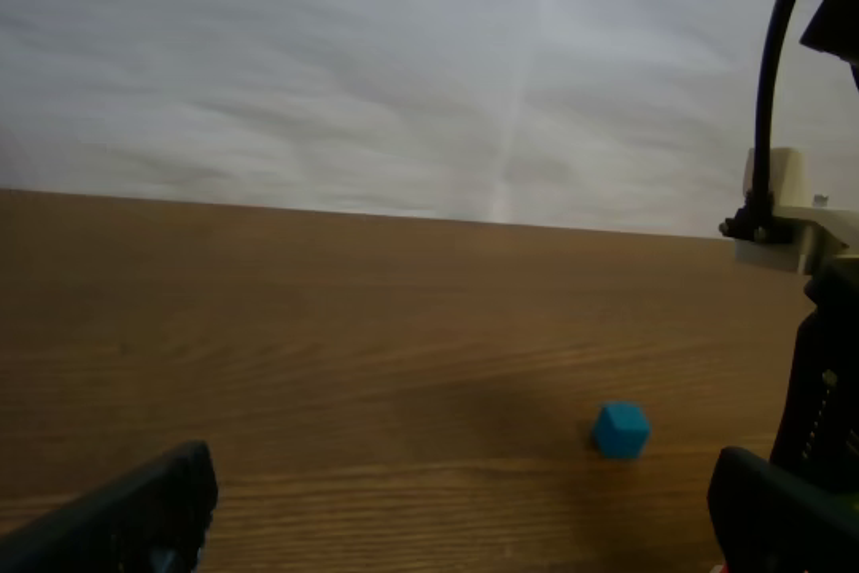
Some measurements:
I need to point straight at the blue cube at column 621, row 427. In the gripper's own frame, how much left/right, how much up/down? right: 0.098m; down: 0.163m
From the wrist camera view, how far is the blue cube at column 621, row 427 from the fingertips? 0.278m
